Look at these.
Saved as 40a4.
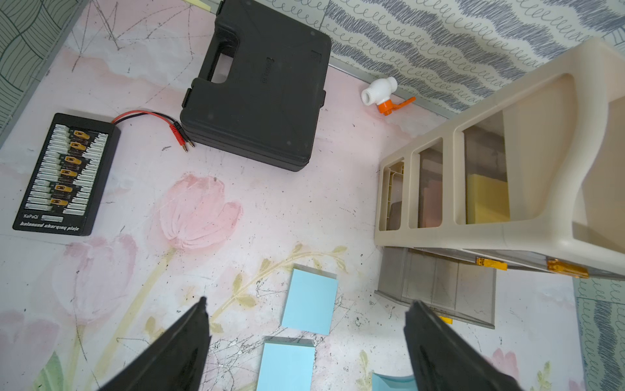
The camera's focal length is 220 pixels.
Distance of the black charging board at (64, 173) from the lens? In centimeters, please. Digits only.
27.5

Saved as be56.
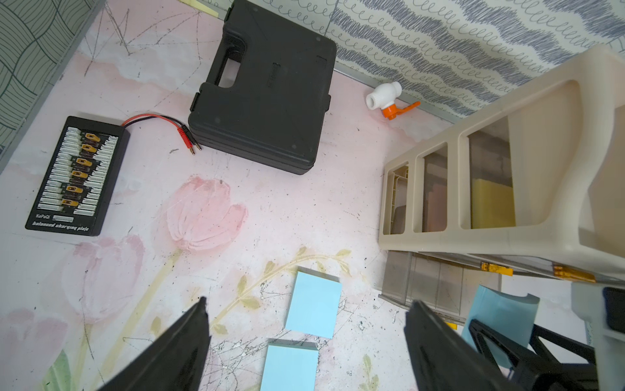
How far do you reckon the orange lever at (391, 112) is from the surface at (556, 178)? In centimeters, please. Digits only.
30.5

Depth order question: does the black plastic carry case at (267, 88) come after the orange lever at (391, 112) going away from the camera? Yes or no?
No.

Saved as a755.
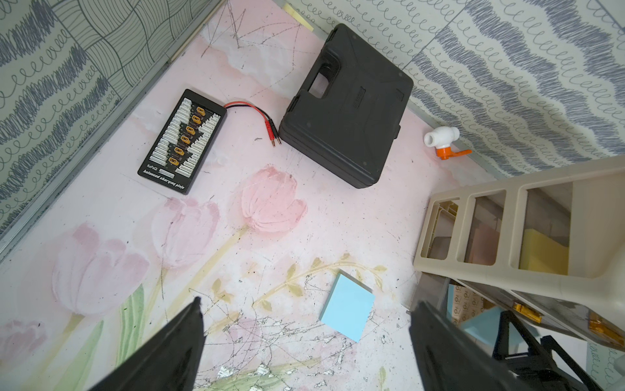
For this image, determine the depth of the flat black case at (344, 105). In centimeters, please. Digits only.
37.0

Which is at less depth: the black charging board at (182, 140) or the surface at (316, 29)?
black charging board at (182, 140)

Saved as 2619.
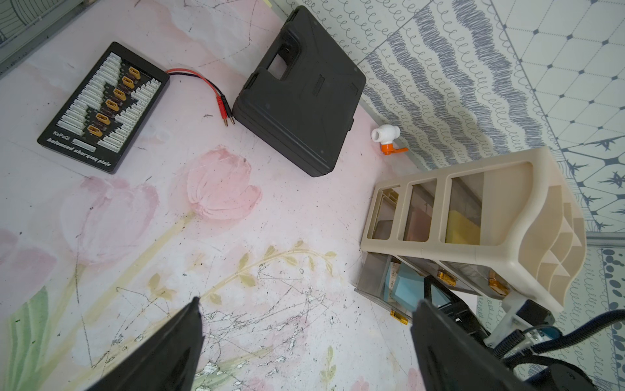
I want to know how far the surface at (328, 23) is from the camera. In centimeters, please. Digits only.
45.1

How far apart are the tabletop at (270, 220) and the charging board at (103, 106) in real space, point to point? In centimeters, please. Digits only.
25.5

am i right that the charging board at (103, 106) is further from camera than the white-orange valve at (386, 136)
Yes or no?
No.

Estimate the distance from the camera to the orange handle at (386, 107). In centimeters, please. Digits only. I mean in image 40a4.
44.7

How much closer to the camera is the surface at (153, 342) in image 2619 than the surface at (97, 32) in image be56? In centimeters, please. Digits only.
27.2

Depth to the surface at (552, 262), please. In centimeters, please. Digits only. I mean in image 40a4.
22.1

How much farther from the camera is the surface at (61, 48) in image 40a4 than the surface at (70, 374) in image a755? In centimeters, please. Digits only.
5.6

